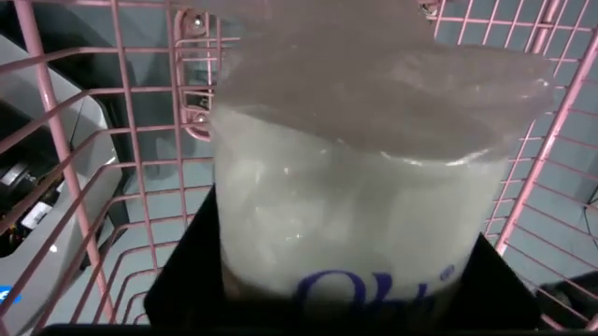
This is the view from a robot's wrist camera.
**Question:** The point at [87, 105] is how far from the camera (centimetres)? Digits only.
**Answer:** 50.1

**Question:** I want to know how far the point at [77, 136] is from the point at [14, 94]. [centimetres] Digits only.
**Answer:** 9.9

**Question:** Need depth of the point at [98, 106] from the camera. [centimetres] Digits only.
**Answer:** 50.7

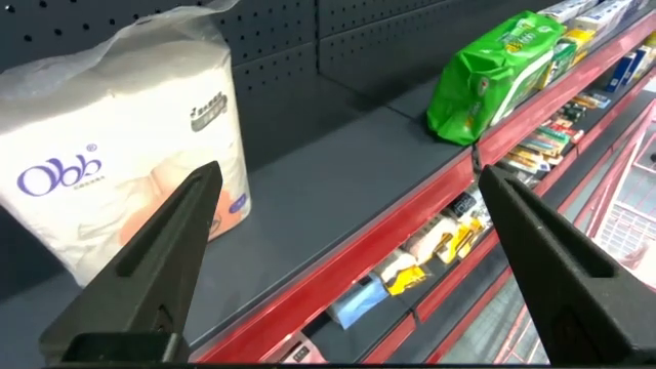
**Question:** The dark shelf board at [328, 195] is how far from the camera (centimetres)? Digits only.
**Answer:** 35.7

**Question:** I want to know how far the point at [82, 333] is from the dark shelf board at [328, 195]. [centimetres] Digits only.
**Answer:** 29.8

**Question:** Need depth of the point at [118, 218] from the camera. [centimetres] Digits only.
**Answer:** 23.7

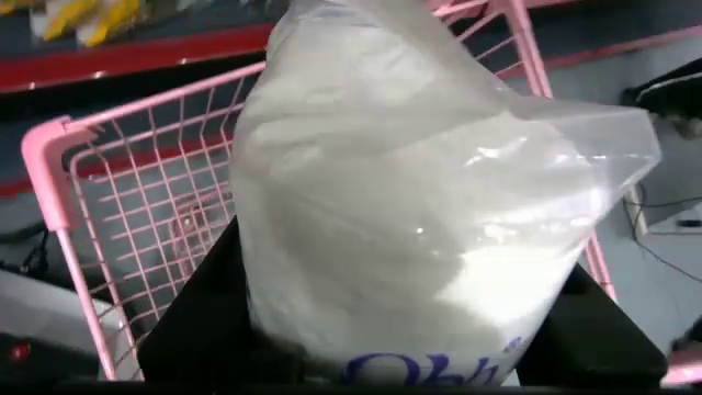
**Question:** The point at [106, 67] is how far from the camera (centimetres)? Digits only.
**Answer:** 51.3

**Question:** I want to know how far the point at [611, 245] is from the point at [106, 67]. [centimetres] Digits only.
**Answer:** 159.0

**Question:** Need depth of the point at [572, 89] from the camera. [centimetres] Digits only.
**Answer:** 135.7

